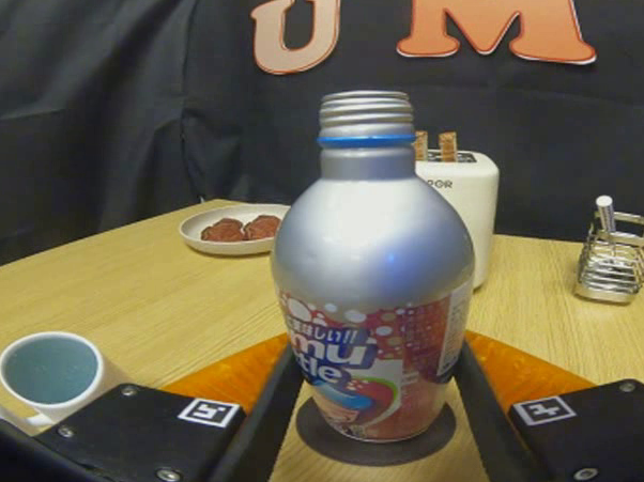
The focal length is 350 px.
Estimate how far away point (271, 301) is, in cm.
34.7
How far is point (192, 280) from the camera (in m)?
0.38
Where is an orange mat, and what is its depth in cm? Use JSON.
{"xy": [531, 374], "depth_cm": 10.0}
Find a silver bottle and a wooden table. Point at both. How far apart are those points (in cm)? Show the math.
Silver bottle: at (372, 289), depth ≈ 9.1 cm
Wooden table: at (146, 299), depth ≈ 33.2 cm
Offset in the image plane ≈ 27.1 cm
Depth offset = 33.2 − 9.1 = 24.1 cm
Straight-line distance = √(offset in the image plane² + depth offset²) = √(27.1² + 24.1²) = 36.3 cm
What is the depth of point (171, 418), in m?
0.07
